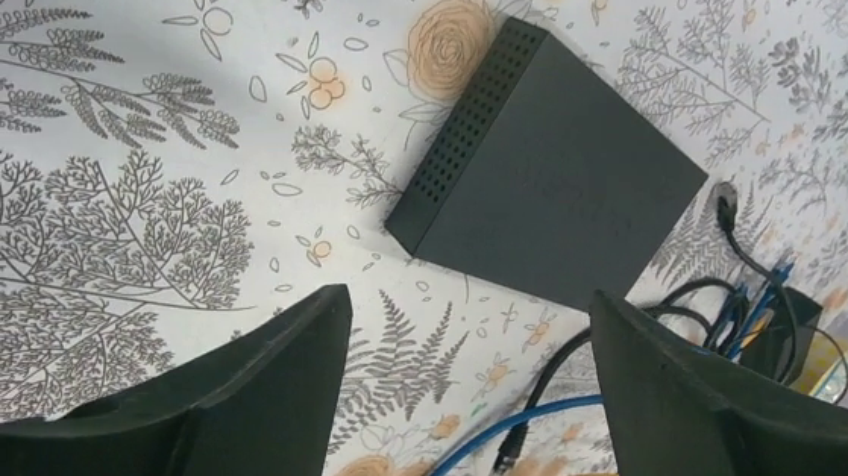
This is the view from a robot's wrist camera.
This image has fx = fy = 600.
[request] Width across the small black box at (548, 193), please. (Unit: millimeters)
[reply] 96 mm
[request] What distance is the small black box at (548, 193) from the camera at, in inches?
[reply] 10.1 in
